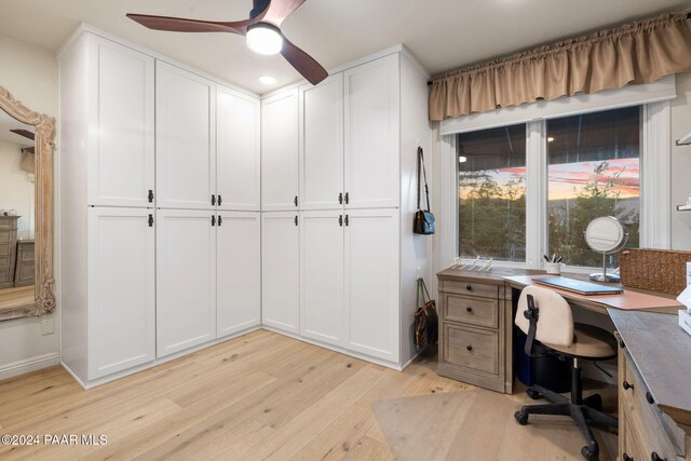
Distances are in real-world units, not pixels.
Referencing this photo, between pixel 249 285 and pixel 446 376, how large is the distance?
6.66ft

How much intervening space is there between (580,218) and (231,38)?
9.80 ft

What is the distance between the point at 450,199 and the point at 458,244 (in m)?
0.43

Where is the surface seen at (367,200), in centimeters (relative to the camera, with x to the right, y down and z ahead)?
(18, -25, 262)

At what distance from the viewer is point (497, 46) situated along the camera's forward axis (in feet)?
8.11

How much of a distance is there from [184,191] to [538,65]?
3.01 meters

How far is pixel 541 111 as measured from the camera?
2469 mm

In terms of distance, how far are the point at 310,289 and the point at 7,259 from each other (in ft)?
7.60

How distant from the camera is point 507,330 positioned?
2156 mm

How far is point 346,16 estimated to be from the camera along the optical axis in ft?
6.91

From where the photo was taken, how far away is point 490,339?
221cm

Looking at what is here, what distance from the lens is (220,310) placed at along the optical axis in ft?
9.89

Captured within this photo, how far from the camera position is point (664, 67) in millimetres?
1989

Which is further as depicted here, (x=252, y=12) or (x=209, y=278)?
(x=209, y=278)

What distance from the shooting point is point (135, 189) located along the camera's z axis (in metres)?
2.42

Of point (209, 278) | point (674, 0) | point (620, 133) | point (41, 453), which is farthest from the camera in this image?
point (209, 278)

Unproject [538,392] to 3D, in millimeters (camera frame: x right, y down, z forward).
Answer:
(1245, 1046, 2055)

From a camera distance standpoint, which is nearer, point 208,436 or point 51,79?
point 208,436

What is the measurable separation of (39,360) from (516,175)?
13.7ft

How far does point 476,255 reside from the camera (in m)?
2.92

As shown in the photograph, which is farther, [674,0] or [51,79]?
[51,79]

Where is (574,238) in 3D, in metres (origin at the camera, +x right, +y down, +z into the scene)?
(1.80, 0.06, 2.49)

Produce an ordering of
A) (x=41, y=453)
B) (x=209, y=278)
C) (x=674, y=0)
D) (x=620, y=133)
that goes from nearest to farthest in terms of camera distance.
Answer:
1. (x=41, y=453)
2. (x=674, y=0)
3. (x=620, y=133)
4. (x=209, y=278)
